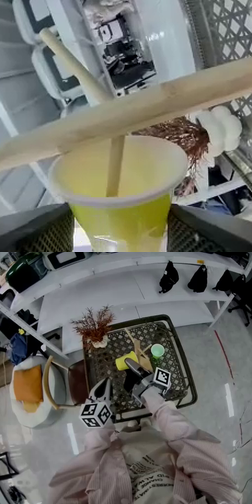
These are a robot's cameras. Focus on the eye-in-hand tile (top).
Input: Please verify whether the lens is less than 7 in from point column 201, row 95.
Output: yes
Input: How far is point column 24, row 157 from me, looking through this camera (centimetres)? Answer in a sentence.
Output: The z-distance from the camera to point column 24, row 157 is 9.8 cm.
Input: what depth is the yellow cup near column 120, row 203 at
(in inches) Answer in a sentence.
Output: In camera coordinates, the yellow cup near column 120, row 203 has a depth of 2.5 in.
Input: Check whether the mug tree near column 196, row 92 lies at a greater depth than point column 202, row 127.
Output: no
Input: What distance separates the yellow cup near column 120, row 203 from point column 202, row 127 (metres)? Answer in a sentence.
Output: The distance from the yellow cup near column 120, row 203 to point column 202, row 127 is 0.327 m.
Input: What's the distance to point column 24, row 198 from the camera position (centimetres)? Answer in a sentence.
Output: Point column 24, row 198 lies at roughly 104.3 cm from the camera.
